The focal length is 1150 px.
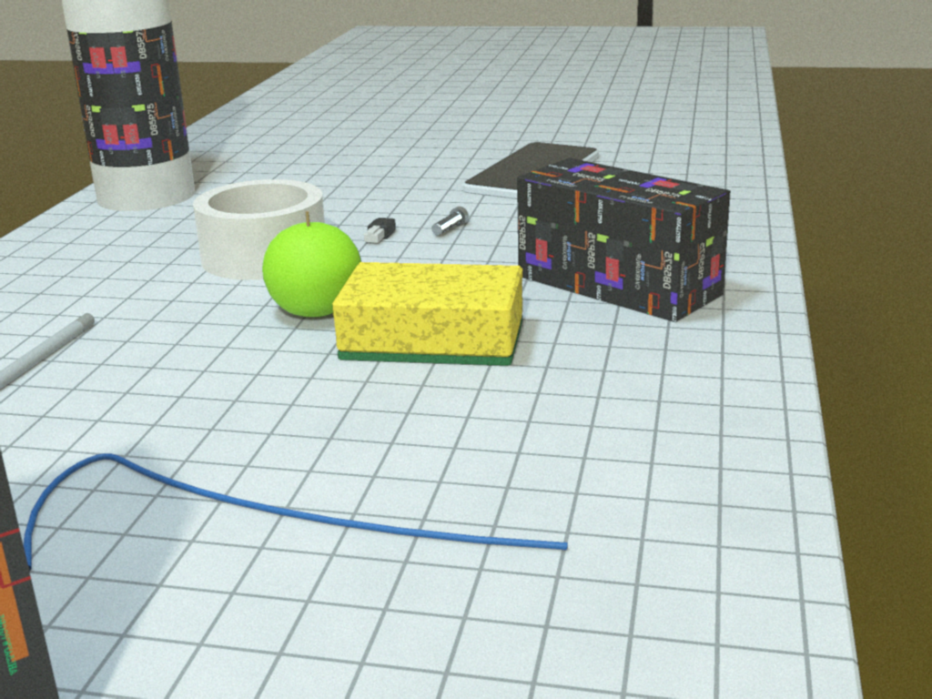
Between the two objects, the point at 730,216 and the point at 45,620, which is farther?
the point at 730,216

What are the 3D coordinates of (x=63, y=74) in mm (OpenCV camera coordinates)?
(-1897, -1297, 5418)

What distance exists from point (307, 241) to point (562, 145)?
453 millimetres

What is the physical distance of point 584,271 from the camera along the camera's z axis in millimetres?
800

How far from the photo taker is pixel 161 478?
0.597 metres

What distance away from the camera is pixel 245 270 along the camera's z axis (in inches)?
33.68

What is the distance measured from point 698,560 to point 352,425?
0.218m

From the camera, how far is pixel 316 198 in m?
0.876

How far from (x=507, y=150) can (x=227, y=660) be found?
777 millimetres

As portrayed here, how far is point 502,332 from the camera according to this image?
0.701 metres

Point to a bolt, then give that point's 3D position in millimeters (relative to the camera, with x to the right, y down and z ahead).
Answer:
(450, 220), at (-12, -105, 936)

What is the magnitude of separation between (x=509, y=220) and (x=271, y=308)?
0.245 meters

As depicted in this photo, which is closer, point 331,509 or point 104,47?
point 331,509

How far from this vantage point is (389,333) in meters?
0.712

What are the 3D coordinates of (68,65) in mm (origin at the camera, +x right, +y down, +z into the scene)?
(-1933, -1380, 5599)

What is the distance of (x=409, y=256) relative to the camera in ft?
2.932

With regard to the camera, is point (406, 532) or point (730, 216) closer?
point (406, 532)

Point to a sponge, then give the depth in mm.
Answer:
[430,313], 702 mm

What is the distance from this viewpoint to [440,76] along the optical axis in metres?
1.495
